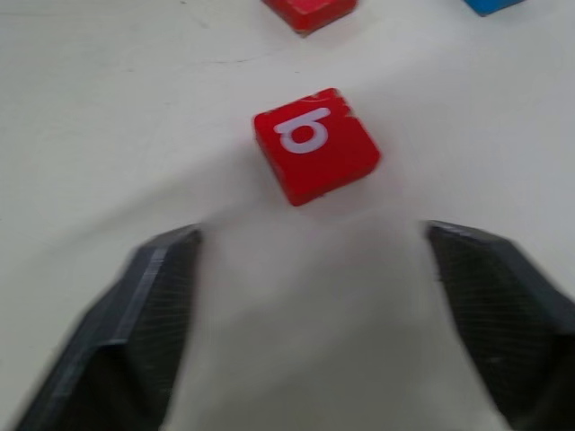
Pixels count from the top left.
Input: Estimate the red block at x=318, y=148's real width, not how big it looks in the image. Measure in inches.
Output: 1.2 inches
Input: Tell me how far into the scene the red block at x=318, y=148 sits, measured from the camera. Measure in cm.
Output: 10.5 centimeters
